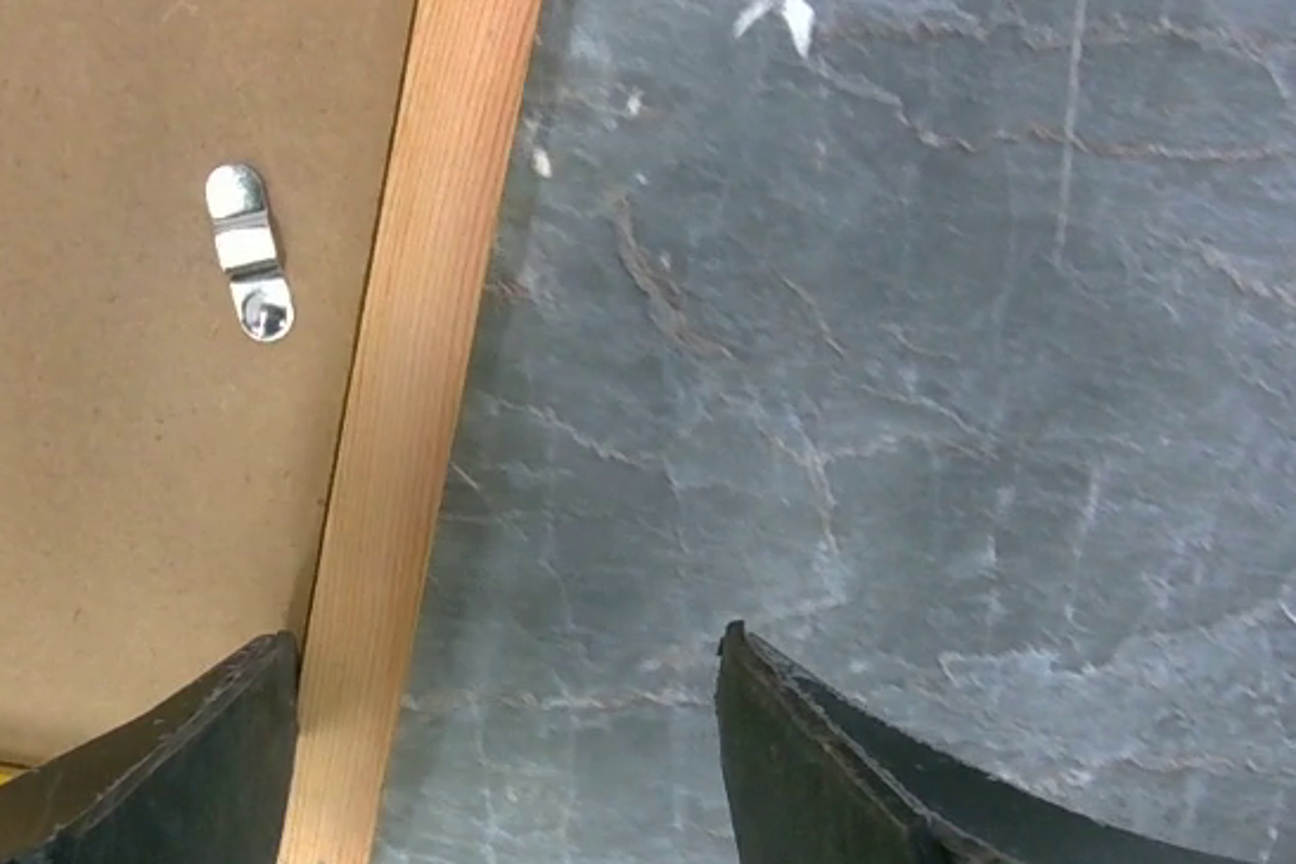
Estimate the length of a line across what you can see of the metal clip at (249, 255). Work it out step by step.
Actual size ≈ 2.5 cm
Edge pixels: (227, 167), (270, 339)
Apparent size = √((270 − 227)² + (339 − 167)²) = 177 px
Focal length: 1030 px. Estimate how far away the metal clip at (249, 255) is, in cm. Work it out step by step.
Distance from the camera = focal length × actual size / apparent size = 1030 × 2.5 / 177 = 14.5 cm
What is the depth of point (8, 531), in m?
0.16
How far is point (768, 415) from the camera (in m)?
0.16
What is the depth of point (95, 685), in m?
0.16
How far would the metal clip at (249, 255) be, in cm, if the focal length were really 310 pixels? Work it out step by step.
Distance from the camera = focal length × actual size / apparent size = 310 × 2.5 / 177 = 4.4 cm
